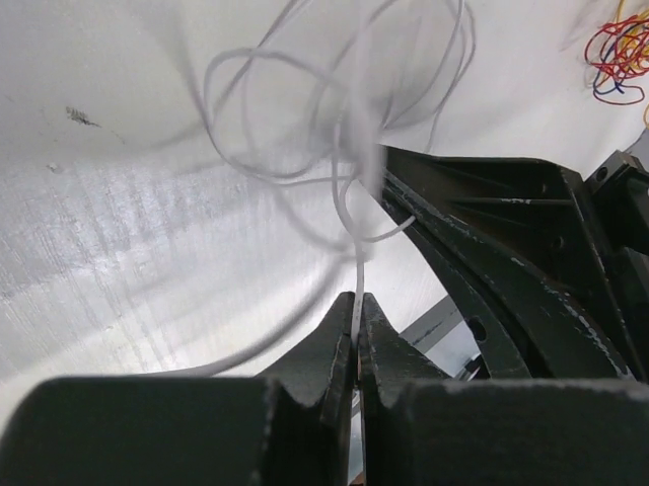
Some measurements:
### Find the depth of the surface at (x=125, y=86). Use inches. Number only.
4.2

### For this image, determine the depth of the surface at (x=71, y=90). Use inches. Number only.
3.9

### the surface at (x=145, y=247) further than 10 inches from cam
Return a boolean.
False

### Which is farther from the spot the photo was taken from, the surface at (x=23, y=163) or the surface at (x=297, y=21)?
surface at (x=297, y=21)

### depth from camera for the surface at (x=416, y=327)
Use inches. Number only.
16.9

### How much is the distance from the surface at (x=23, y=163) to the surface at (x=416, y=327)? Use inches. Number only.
14.9

